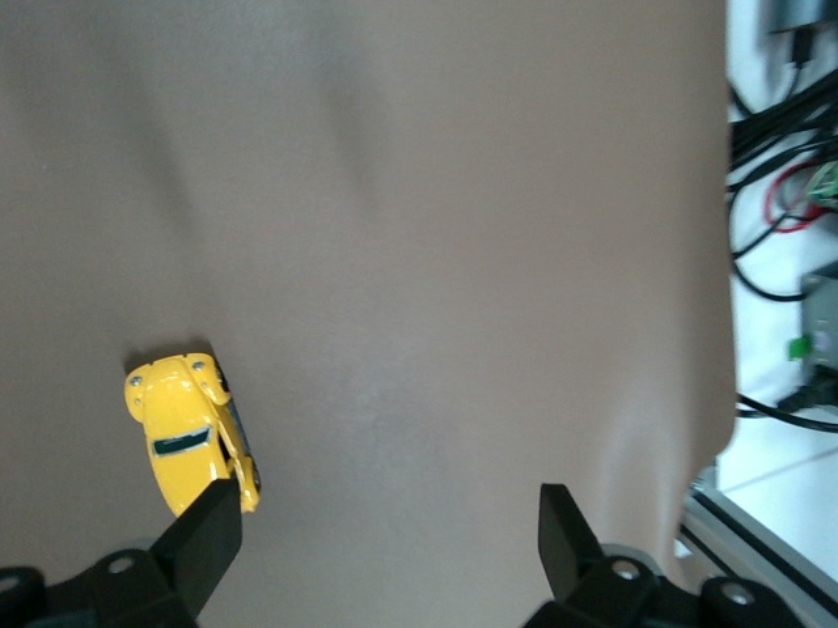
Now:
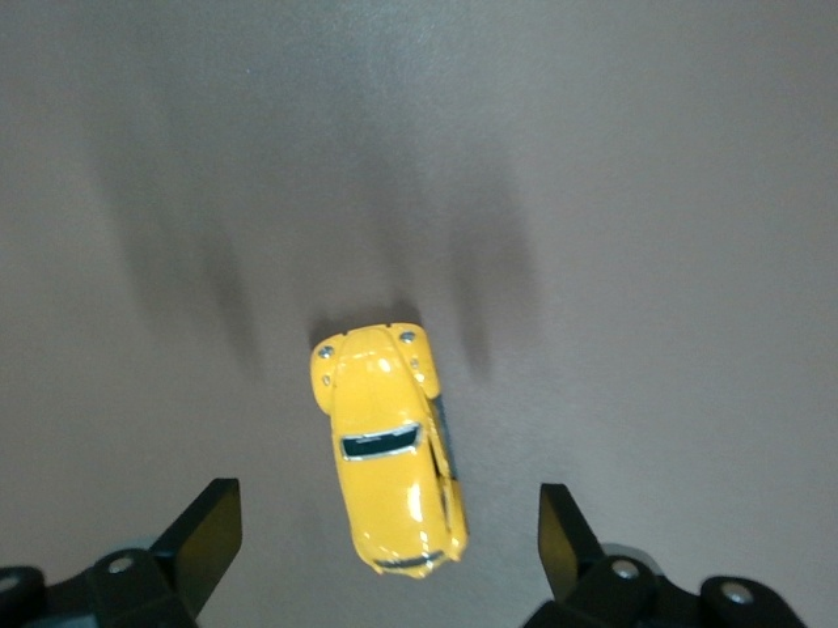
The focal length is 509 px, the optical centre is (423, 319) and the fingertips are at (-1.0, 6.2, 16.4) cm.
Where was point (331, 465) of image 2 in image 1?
[146, 461]
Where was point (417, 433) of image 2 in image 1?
[208, 432]
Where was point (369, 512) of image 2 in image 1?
[179, 490]
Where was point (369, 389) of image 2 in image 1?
[171, 405]
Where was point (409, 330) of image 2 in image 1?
[199, 360]
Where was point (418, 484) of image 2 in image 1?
[212, 467]
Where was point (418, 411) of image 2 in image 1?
[209, 417]
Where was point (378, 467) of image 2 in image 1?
[182, 459]
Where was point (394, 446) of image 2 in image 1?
[192, 443]
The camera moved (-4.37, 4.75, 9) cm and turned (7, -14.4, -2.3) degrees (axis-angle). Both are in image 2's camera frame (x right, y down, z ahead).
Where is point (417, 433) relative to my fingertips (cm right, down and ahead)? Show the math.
Match in image 1: (208, 432)
Lens distortion: small
With the camera's turn undone = (208, 432) rotated by (-7, 14.4, 2.3) degrees = (337, 483)
Parallax in x = 337 − 417 = -80 px
Pixels from centre = 337 − 423 = -86 px
Depth = (focal length × move right − pixels from centre × move ahead) / parallax = (509 × (-4.37) − (-86) × 9) / (-80) = (-2224.33 − (-774)) / (-80) = -1450.33 / (-80) = 18.1 cm
Right of the camera = (x − centre x) × depth / focal length = (417 − 423) × 18.1 / 509 = -0.2 cm
Down from the camera = (y − centre y) × depth / focal length = (433 − 319) × 18.1 / 509 = 4.1 cm
Offset = (right, down, depth) − fingertips = (-0.2, 4.1, 18.1) − (-1.0, 6.2, 16.4) = (0.8, -2.1, 1.7) cm
Between the fingers? no
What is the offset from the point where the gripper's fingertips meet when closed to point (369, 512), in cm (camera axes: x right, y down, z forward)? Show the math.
Match in image 1: (179, 490)
Lens distortion: small
With the camera's turn undone = (179, 490) rotated by (-7, 14.4, 2.3) degrees = (307, 537)
Parallax in x = 307 − 369 = -62 px
Pixels from centre = 307 − 423 = -116 px
Depth = (focal length × move right − pixels from centre × move ahead) / parallax = (509 × (-4.37) − (-116) × 9) / (-62) = (-2224.33 − (-1044)) / (-62) = -1180.33 / (-62) = 19.0 cm
Right of the camera = (x − centre x) × depth / focal length = (369 − 423) × 19.0 / 509 = -2.0 cm
Down from the camera = (y − centre y) × depth / focal length = (512 − 319) × 19.0 / 509 = 7.2 cm
Offset = (right, down, depth) − fingertips = (-2.0, 7.2, 19.0) − (-1.0, 6.2, 16.4) = (-1.0, 1.0, 2.6) cm
Between the fingers? no
